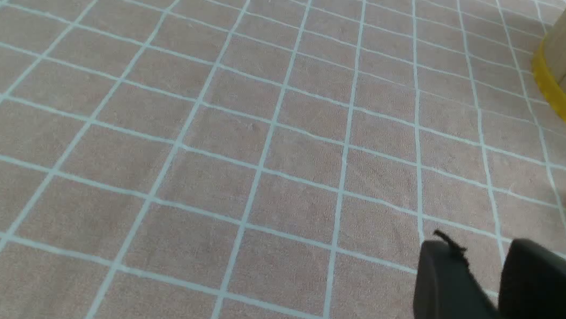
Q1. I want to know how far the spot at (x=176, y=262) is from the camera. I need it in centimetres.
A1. About 22.0 cm.

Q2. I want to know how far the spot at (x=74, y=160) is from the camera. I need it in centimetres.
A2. About 24.6 cm.

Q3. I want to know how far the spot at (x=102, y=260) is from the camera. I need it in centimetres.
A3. About 21.2 cm.

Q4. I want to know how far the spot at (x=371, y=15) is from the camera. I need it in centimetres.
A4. About 44.3 cm.

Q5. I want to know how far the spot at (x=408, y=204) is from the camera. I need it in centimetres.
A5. About 28.4 cm.

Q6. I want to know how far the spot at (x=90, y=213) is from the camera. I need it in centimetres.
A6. About 22.7 cm.

